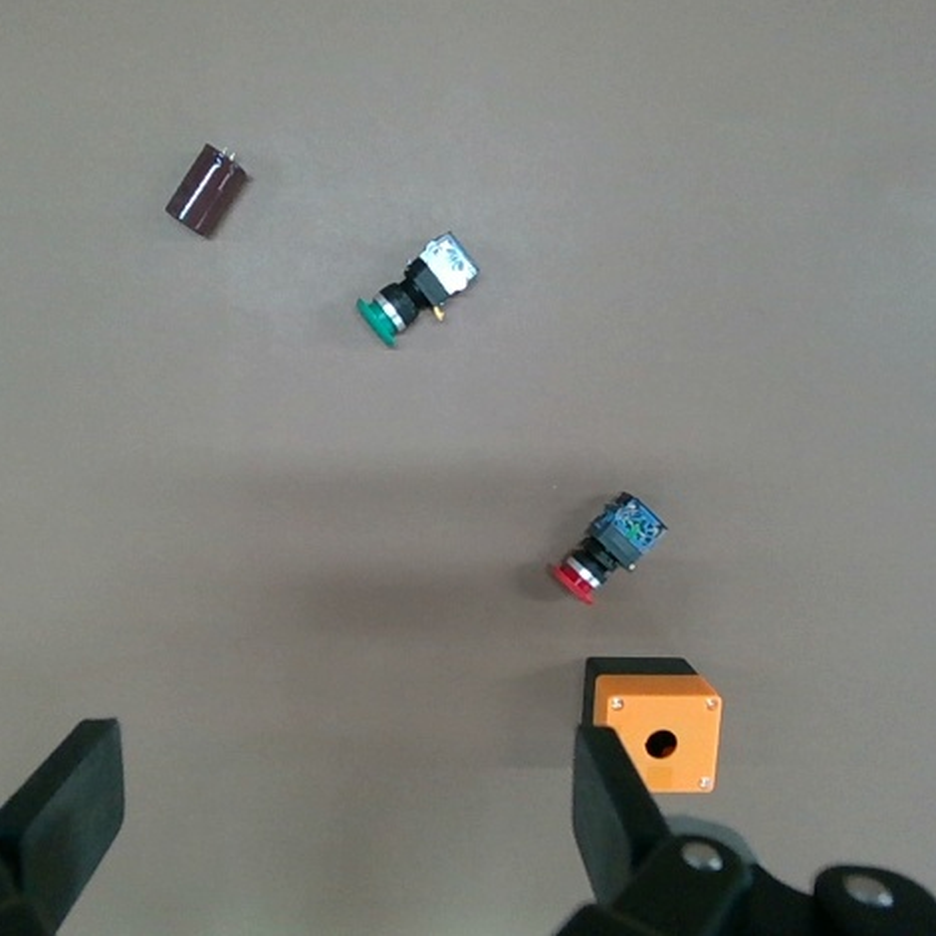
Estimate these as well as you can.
- Does the TCP fall short of the orange box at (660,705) after 20 centimeters along its heading?
- yep
- The orange box is on the left or the right of the end effector?
- right
